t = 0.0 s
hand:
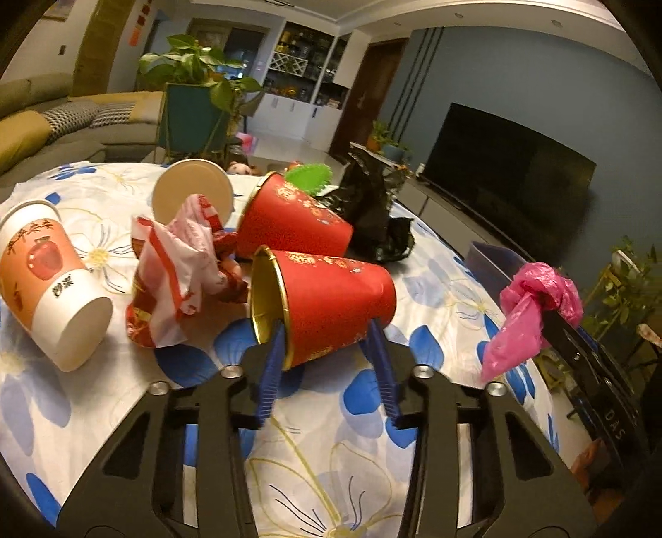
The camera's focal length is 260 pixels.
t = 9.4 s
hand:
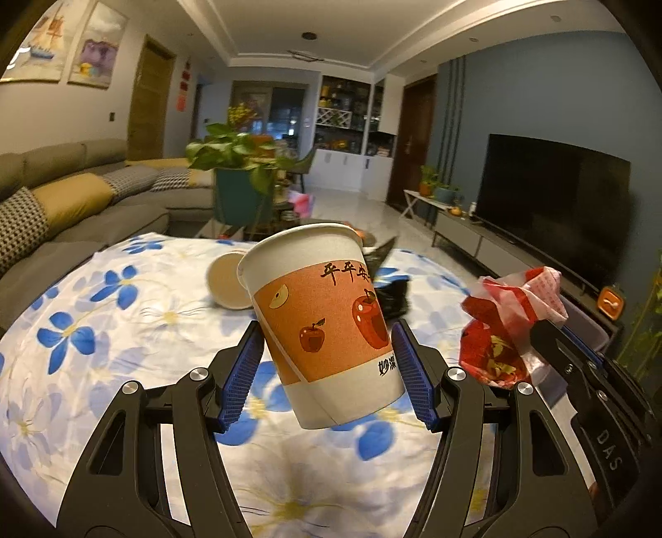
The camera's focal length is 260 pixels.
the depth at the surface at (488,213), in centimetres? 188.7
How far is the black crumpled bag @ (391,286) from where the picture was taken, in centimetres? 31.2
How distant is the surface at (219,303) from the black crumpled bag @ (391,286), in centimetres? 21.6
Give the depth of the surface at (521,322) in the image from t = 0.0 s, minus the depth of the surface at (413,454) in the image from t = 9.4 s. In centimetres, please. -4.3
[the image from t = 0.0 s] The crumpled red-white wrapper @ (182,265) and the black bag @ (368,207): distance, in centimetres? 16.0
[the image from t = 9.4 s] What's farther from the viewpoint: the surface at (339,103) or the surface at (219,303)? surface at (339,103)
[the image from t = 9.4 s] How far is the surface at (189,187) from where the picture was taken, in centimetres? 167.0
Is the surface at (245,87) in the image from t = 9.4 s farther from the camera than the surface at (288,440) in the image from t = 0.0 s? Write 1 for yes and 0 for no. 1
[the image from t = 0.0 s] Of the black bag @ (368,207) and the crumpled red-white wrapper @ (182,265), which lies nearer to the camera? crumpled red-white wrapper
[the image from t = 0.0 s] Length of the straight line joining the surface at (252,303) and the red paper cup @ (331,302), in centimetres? 5.9
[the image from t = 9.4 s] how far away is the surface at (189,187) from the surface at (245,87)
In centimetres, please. 352.6
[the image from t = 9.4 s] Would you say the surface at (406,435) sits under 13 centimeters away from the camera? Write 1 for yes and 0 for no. 0
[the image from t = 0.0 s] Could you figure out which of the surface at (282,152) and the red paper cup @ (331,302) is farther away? surface at (282,152)
